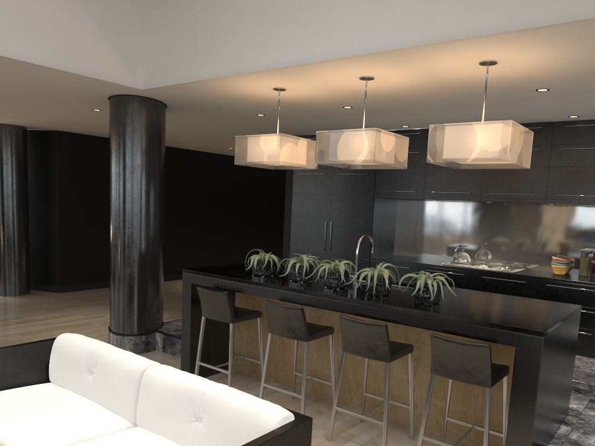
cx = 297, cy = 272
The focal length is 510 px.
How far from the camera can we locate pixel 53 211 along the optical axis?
8.69m

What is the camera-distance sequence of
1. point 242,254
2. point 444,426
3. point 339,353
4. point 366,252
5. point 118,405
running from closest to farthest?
point 118,405
point 444,426
point 339,353
point 366,252
point 242,254

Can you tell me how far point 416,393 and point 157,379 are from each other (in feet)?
7.10

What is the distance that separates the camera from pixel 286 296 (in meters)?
4.02

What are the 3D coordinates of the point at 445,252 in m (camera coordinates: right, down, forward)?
(2.06, -0.27, 7.13)

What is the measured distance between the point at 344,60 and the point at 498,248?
401 cm

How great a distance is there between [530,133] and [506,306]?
4.00 feet

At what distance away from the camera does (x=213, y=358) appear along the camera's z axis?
504 centimetres

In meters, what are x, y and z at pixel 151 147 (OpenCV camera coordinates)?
(-1.54, -1.32, 5.44)

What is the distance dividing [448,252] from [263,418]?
5.40 meters

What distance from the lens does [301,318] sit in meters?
3.84

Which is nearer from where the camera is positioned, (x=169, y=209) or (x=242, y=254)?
(x=169, y=209)

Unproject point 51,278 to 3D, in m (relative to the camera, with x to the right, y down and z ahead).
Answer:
(-4.25, 0.11, 8.86)

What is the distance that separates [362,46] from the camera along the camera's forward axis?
11.4ft

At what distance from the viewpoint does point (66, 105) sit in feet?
20.0

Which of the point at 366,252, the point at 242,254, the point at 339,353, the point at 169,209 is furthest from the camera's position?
the point at 242,254

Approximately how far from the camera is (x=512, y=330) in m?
2.99

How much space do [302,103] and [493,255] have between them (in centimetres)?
330

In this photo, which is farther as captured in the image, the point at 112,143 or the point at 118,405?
the point at 112,143

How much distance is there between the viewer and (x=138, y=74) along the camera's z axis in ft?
16.1

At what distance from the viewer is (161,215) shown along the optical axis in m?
5.74

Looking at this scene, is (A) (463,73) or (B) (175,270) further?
(B) (175,270)

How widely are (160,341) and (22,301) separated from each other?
11.8 feet
